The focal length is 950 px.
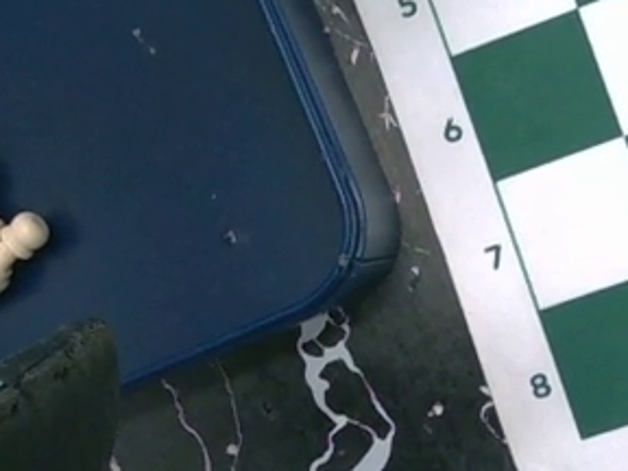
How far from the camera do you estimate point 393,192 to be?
26.4cm

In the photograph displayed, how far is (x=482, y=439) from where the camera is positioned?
0.849ft

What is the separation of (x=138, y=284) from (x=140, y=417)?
1.55 inches

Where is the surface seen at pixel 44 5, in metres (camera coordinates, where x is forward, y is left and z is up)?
(0.289, 0.080, 0.069)

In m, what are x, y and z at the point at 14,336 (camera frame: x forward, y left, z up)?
(0.292, 0.089, -0.030)

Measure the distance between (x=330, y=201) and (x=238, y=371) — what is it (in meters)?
0.056

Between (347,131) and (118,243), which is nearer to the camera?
(347,131)

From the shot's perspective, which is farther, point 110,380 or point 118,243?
point 118,243

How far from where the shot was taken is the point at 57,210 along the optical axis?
28.8cm

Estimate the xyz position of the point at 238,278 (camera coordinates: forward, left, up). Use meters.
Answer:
(0.275, 0.021, -0.012)

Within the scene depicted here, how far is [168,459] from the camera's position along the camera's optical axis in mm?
282

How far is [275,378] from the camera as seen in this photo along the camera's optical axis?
0.896 feet

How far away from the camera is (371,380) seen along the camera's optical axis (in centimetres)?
26.6

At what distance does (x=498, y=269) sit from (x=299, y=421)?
0.235ft

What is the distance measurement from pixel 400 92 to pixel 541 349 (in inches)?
3.20

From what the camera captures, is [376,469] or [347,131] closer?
[347,131]

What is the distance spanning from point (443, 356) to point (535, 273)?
0.034 meters

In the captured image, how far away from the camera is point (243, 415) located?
10.86 inches

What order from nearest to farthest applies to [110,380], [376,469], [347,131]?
[110,380]
[347,131]
[376,469]

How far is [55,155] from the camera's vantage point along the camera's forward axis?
288 mm

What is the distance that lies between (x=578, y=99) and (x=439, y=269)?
0.060m

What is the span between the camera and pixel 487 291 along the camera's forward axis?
25.7 cm

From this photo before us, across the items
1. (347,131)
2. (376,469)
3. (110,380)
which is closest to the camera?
(110,380)
